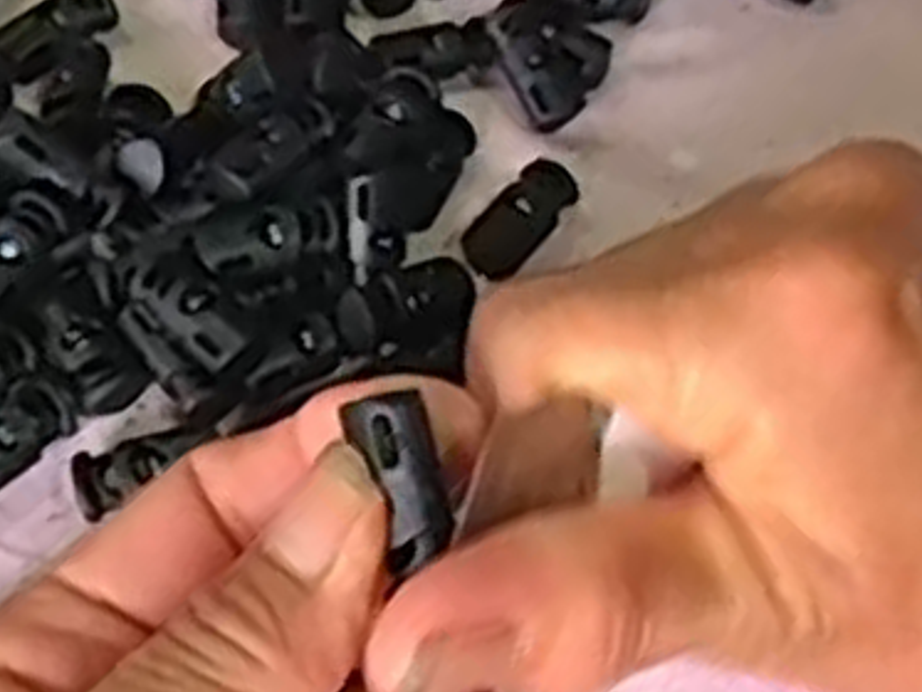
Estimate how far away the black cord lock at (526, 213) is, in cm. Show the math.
Endpoints: (567, 168), (473, 272)
Real size ≈ 2.9 cm
Size in the image = √((567 − 473)² + (272 − 168)²) = 140 px
Focal length ≈ 1610 px
Depth = focal length × real size ÷ size in the image = 1610 × 2.9 ÷ 140 = 33.4 cm
